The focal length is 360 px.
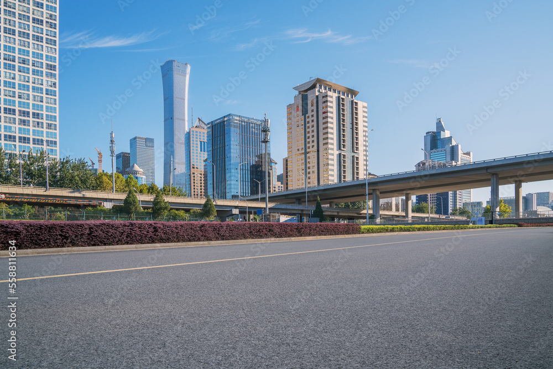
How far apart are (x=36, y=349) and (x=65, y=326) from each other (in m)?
0.65

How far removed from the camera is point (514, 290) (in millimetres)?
5926

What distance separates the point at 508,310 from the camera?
4.69 m

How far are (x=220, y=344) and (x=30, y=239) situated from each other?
498 inches

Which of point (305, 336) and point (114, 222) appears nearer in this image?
point (305, 336)

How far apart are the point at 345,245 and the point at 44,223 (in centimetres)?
1216

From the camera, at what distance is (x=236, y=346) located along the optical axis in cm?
337

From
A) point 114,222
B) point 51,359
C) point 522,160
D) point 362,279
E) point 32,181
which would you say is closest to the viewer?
point 51,359

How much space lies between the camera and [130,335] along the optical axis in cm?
365

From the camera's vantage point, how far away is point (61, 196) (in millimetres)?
57062

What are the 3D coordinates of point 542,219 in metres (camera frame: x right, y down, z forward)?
(39.18, 5.22, 53.25)

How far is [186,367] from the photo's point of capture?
294 centimetres

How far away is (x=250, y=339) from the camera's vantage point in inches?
139

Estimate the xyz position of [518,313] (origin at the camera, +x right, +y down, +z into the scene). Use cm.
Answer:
(303, 162, 452)

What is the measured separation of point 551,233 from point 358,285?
28543 mm

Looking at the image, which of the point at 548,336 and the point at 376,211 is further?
the point at 376,211

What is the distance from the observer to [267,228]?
72.9 feet

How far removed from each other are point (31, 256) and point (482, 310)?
12.8 meters

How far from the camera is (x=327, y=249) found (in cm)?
1390

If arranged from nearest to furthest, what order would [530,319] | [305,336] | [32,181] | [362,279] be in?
[305,336] < [530,319] < [362,279] < [32,181]

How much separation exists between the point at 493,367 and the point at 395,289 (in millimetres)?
3062

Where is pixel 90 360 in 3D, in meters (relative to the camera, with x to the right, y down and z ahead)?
(-1.58, 1.49, 3.06)

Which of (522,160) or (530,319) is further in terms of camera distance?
(522,160)
